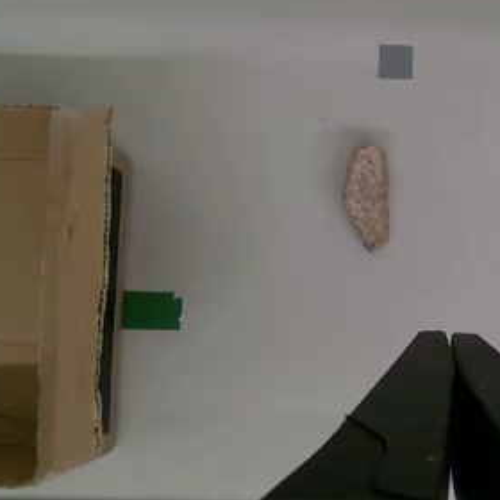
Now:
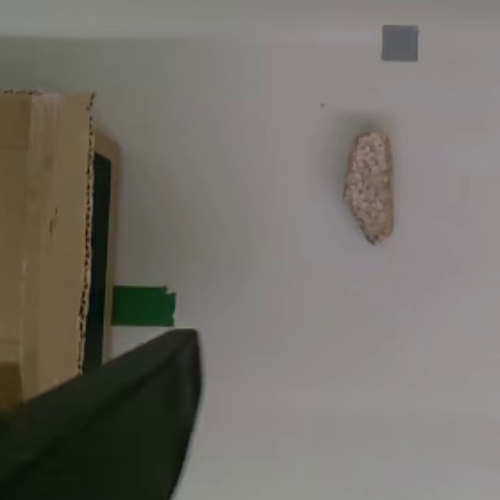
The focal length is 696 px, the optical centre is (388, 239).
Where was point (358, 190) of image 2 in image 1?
[355, 200]
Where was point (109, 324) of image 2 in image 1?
[119, 327]
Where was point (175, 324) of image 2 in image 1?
[181, 327]
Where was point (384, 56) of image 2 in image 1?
[381, 73]
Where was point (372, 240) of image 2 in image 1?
[369, 247]
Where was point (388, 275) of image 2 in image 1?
[384, 282]
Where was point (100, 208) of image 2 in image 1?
[111, 216]
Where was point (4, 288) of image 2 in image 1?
[19, 292]
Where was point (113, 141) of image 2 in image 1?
[124, 155]
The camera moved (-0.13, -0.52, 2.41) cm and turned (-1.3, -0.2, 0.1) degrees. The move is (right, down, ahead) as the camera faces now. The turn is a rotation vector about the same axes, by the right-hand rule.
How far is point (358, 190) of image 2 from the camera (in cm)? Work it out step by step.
Same point in image 1: (355, 200)
Lens distortion: small
Corrected for the turn = (355, 200) rotated by (1.3, 0.2, -0.1) degrees = (357, 184)
Shift in y = 184 - 190 = -6 px, too small to triangulate
Depth by eye ≈ 45.8 cm
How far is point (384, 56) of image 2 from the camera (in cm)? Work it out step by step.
Same point in image 1: (381, 73)
Lens distortion: small
Corrected for the turn = (381, 73) rotated by (1.3, 0.2, -0.1) degrees = (383, 56)
Shift in x = 383 - 384 = -1 px, too small to triangulate
Depth by eye ≈ 47.7 cm
